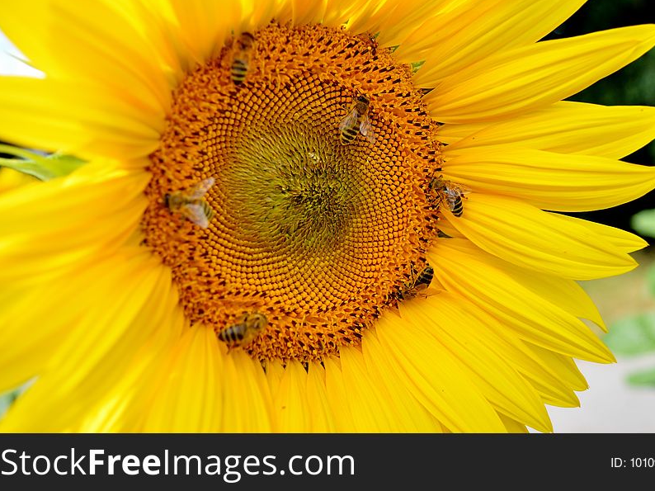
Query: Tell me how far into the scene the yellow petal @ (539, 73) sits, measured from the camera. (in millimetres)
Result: 294 mm.
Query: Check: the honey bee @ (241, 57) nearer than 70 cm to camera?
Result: Yes.
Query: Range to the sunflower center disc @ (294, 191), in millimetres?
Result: 304 mm.
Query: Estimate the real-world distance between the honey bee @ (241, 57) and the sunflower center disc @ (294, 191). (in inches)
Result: 1.8 in.
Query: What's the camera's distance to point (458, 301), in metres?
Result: 0.315 m.
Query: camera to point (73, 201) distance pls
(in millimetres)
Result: 239 mm.
